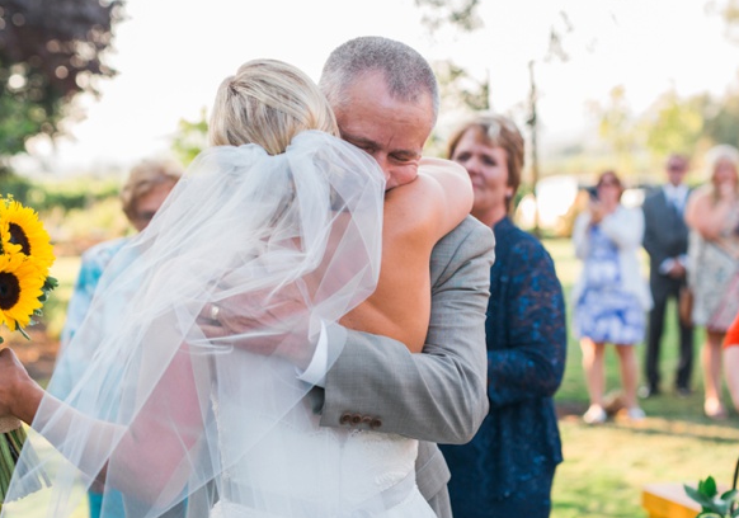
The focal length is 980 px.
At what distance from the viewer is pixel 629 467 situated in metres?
7.21

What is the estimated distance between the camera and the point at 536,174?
7846 millimetres

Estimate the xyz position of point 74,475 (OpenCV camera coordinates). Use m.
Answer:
(-0.61, 0.44, 2.00)

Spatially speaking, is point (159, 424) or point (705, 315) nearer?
point (159, 424)

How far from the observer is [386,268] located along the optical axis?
6.45ft

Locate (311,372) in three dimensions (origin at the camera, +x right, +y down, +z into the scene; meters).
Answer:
(-0.11, 0.22, 1.89)

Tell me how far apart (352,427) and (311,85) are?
0.68m

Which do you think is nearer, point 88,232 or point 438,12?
point 438,12

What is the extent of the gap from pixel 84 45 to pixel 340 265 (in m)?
17.1

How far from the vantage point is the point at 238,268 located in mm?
1883

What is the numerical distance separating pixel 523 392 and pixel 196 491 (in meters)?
1.47

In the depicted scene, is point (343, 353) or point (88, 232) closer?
point (343, 353)

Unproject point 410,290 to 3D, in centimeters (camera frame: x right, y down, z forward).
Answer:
(8, 6, 200)

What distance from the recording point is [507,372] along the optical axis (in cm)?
317

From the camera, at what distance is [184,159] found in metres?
6.03

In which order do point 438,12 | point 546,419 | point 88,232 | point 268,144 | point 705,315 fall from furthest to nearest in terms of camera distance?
1. point 88,232
2. point 705,315
3. point 438,12
4. point 546,419
5. point 268,144

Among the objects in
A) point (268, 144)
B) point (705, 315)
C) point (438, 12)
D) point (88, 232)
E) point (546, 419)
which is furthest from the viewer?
point (88, 232)

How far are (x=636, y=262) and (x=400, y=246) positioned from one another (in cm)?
748

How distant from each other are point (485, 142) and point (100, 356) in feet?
6.48

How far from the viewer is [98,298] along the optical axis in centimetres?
198

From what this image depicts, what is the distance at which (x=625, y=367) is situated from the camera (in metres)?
8.67

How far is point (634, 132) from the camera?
32775 mm

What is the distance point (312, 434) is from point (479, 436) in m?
1.38
